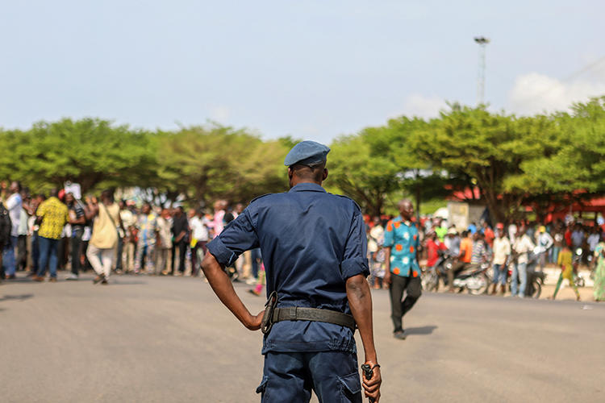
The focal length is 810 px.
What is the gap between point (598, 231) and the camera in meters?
30.9

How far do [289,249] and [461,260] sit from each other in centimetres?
1801

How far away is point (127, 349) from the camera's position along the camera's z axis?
332 inches

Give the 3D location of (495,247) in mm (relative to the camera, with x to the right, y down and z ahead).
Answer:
(4633, 1093, 19359)

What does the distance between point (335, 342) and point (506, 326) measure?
8.87 meters

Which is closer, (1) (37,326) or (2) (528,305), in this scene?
(1) (37,326)

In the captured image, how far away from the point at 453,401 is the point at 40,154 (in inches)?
2199

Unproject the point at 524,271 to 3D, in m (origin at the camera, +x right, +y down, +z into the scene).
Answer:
(5.22, 1.64, 18.95)

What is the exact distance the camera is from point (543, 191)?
4166 centimetres

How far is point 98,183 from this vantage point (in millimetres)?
60344

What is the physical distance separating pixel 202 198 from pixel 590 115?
28.2 metres

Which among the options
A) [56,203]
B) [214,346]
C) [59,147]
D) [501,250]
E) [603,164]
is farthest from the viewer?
[59,147]

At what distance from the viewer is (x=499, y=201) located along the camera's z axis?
44438 millimetres

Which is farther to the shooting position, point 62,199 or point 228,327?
point 62,199

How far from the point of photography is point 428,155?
4684cm

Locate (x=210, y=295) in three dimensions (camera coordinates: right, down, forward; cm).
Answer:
(-163, 168, 1441)

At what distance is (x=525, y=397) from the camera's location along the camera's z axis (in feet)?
21.6

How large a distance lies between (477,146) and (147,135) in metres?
29.8

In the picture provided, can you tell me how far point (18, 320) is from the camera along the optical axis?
1030cm

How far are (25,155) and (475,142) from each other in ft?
108

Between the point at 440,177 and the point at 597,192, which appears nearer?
the point at 597,192

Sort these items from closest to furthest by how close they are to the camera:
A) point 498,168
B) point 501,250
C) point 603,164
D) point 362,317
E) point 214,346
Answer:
point 362,317, point 214,346, point 501,250, point 603,164, point 498,168

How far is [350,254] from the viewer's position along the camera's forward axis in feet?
11.0
